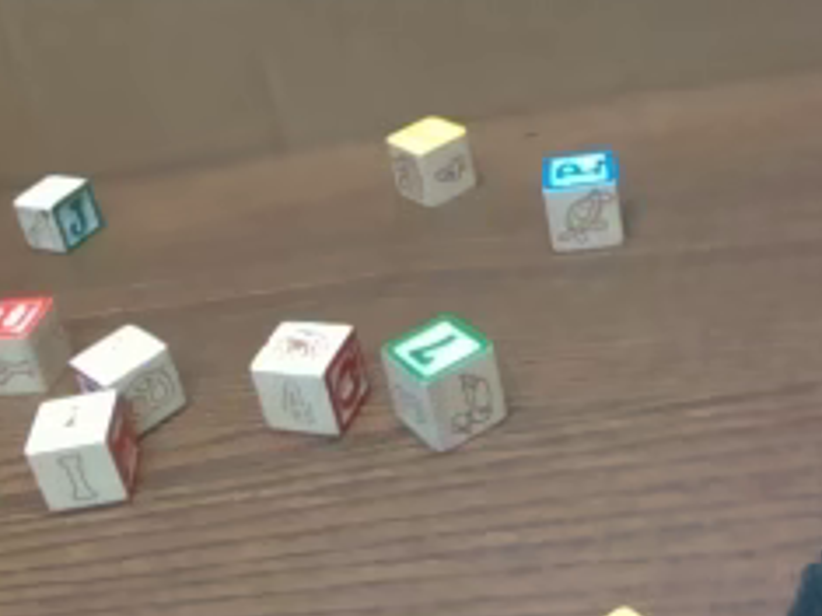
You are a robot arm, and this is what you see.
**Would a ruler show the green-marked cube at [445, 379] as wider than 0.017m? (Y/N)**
Y.

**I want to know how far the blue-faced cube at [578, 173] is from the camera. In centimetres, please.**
47.7cm or so.

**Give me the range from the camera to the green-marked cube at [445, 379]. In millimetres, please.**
About 381mm.

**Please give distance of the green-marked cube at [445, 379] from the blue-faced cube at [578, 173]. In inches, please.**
About 5.5in apart.

